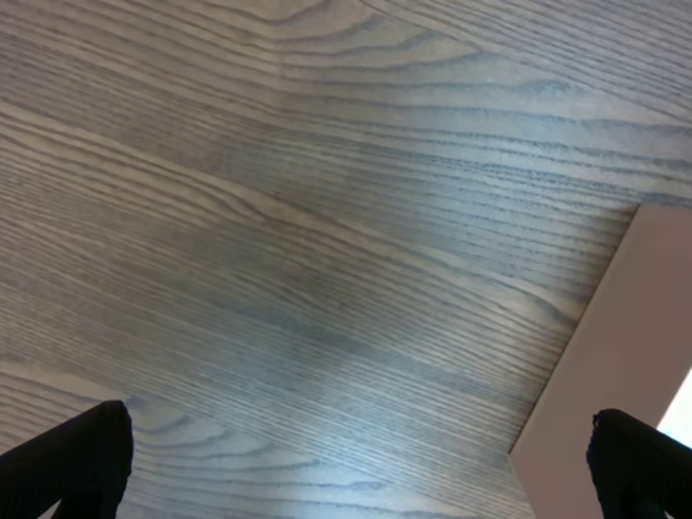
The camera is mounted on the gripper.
Input: Where along the depth axis is the spot at 415,153, counting from the camera?
Output: 0.281 meters
Input: depth from camera for the spot at 95,310
Output: 0.317 meters
Input: Give me the range from the camera to the spot at 534,493.
Output: 0.264 meters
Input: Determine the distance from the spot at 415,153 to the spot at 72,80.
Output: 0.215 meters
Input: Depth to the spot at 573,237, please.
Output: 0.281 meters
